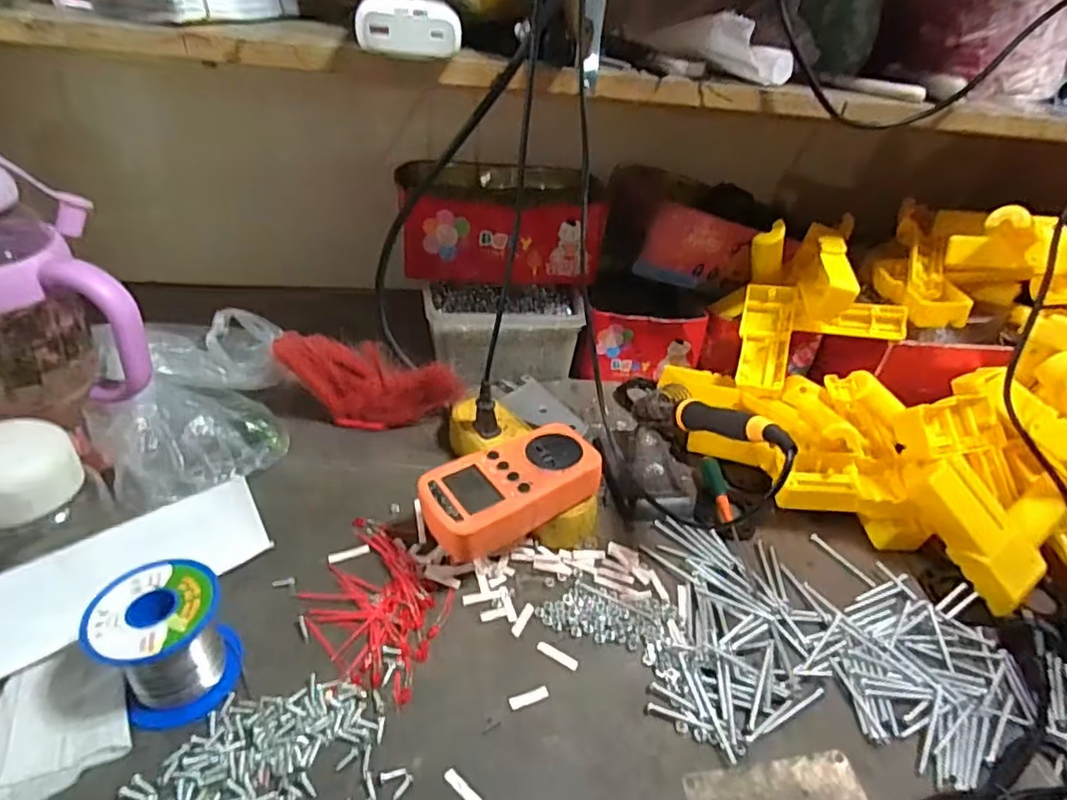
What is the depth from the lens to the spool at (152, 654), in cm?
34.1
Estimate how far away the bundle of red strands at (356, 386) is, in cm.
56.2
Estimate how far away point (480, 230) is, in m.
0.625
